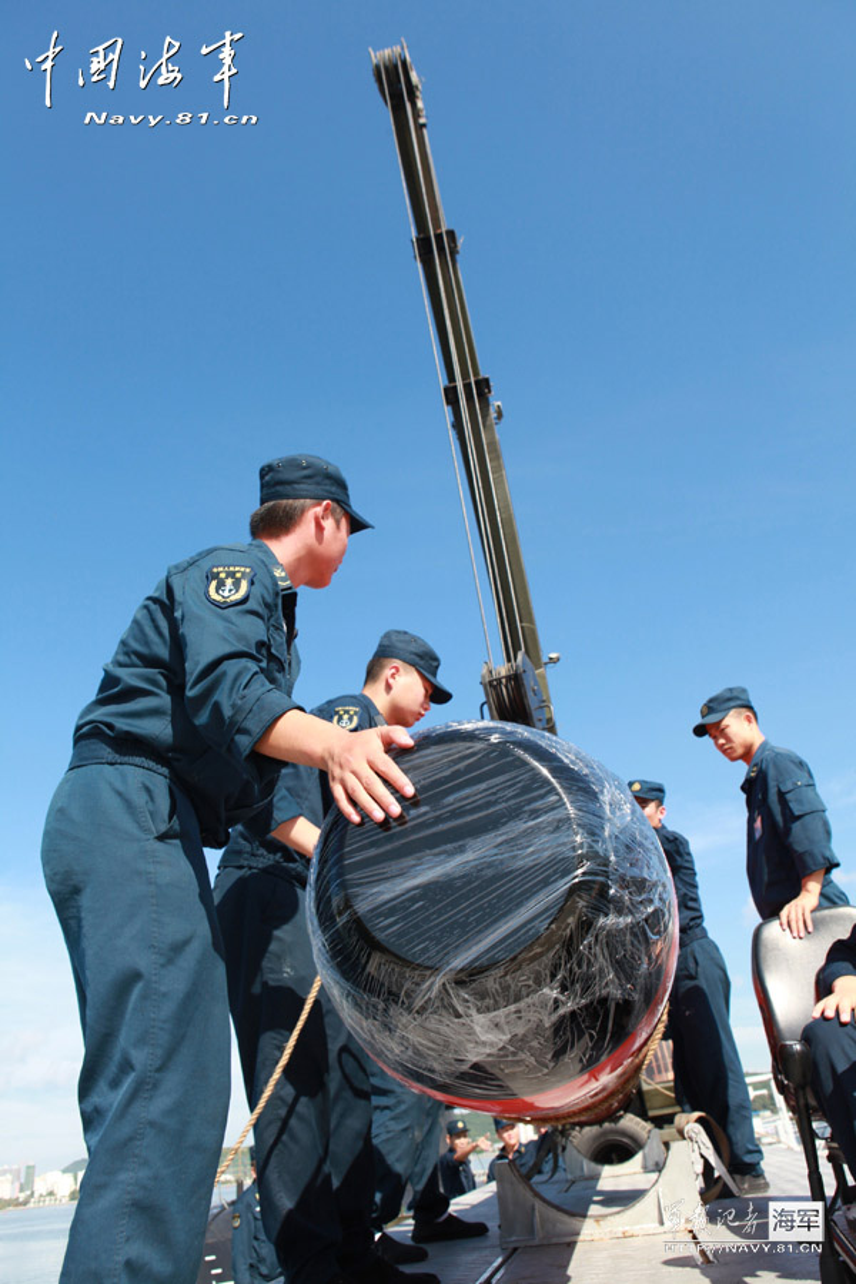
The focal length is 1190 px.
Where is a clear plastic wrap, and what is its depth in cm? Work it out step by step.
Position in the image: (501, 925)
Opposite edges: (444, 728), (555, 1116)
Size in pixels = sqrt((555 - 444)**2 + (1116 - 728)**2) = 404 px
Real size ~ 52.6 cm
Distance = focal length * real size / size in pixels = 1190 * 52.6 / 404 = 154.9 cm
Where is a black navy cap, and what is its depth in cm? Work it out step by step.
Position in the image: (307, 484)
Opposite edges: (261, 467), (371, 524)
Size in pixels = sqrt((371 - 261)**2 + (524 - 467)**2) = 124 px
Real size ~ 23.9 cm
Distance = focal length * real size / size in pixels = 1190 * 23.9 / 124 = 229.4 cm
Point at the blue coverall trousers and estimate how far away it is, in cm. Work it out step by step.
Position in the image: (709, 1047)
Opposite edges: (686, 945), (738, 1170)
Size in pixels = sqrt((738 - 686)**2 + (1170 - 945)**2) = 231 px
Real size ~ 80.5 cm
Distance = focal length * real size / size in pixels = 1190 * 80.5 / 231 = 414.7 cm
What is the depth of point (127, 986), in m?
1.663
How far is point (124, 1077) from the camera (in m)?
1.620
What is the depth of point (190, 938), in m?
1.738
